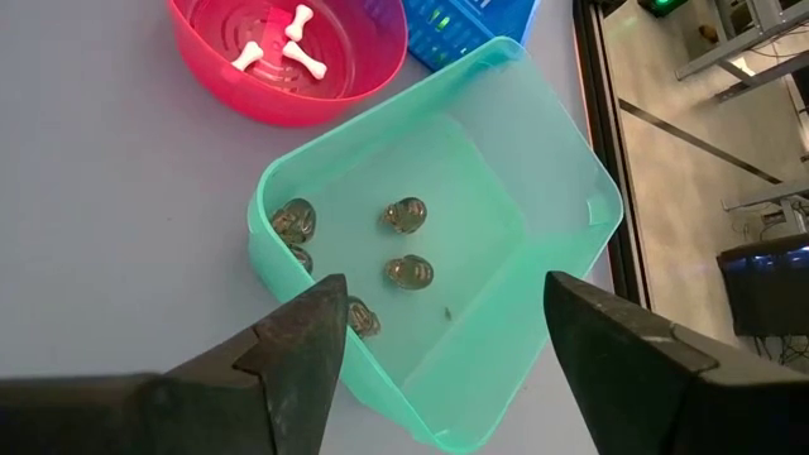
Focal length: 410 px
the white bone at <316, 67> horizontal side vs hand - Left
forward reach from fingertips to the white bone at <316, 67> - 147 mm
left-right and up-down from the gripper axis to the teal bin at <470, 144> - 36 mm to the right / 9 mm up
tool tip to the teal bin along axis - 192 mm
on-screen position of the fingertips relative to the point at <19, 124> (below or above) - Below
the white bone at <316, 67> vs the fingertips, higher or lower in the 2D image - Higher
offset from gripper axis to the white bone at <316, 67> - 59 mm to the left / 59 mm up
